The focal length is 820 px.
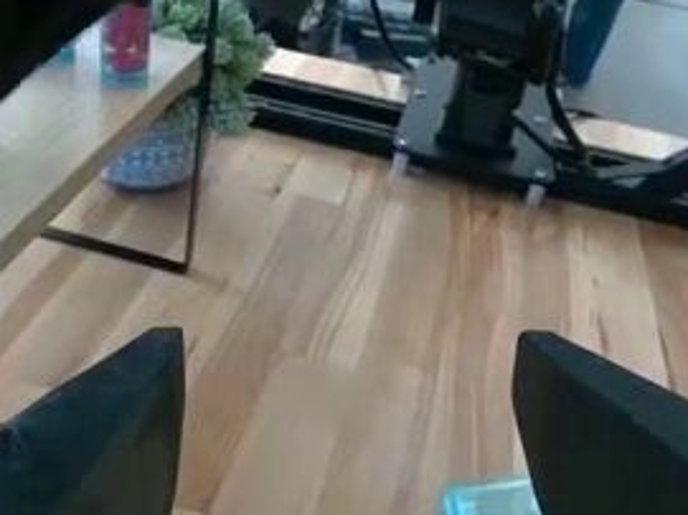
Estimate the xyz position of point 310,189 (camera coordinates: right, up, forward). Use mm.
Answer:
(-26, 52, 614)

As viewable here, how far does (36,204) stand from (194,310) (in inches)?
7.92

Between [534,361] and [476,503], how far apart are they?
293mm

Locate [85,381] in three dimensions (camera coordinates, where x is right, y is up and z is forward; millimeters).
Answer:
(-27, -13, 85)

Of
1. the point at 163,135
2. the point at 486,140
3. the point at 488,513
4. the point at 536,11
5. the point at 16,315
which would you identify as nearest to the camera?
the point at 488,513

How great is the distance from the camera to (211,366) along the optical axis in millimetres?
441

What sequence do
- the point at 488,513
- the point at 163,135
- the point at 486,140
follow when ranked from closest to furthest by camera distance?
the point at 488,513
the point at 163,135
the point at 486,140

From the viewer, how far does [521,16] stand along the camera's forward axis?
58.8 centimetres

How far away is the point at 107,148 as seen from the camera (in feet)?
1.082

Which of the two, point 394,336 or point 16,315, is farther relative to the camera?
point 394,336

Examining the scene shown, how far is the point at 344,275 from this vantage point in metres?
0.531

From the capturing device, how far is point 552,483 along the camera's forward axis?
0.097 meters

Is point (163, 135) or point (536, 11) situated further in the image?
point (536, 11)

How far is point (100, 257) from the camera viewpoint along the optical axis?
1.647 feet

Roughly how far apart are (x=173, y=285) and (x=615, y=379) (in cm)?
42.3

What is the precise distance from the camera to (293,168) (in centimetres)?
63.6

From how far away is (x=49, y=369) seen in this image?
0.418 meters

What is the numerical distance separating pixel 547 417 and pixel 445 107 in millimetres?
635

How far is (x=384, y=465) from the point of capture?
1.336ft

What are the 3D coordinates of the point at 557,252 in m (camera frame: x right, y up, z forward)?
(0.151, 0.004, 0.598)

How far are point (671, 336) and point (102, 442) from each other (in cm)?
51.7

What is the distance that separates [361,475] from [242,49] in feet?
0.959
